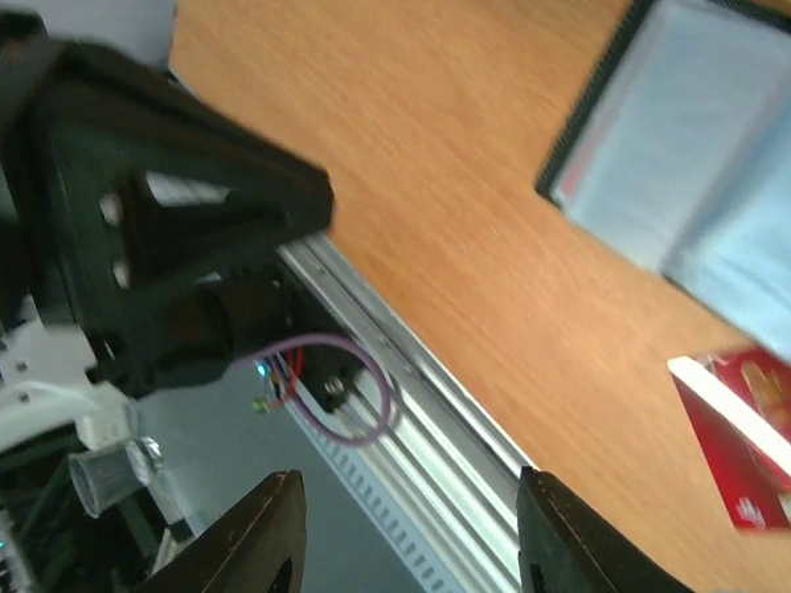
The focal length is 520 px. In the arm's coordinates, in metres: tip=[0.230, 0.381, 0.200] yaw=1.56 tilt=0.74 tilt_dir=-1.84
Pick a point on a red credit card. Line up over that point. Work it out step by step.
Red credit card: at (762, 497)
Where the gripper would land: (691, 302)
Error right in the image ≈ 0.039 m
Error up in the image ≈ -0.085 m
Image right, in the arm's axes = (cos(yaw), sin(yaw)) = (cos(1.56), sin(1.56)) = (0.011, 1.000)
Image up, in the arm's axes = (-sin(yaw), cos(yaw)) = (-1.000, 0.011)
Move = error right * image right + error up * image up = 0.039 * (0.011, 1.000) + (-0.085) * (-1.000, 0.011) = (0.085, 0.038) m
New position = tip + move = (0.230, 0.381) + (0.085, 0.038) = (0.315, 0.419) m
Length of the move = sqrt(0.085^2 + 0.038^2) = 0.093 m
Lined up to begin with (within 0.02 m)? 0.093 >= 0.02, so no
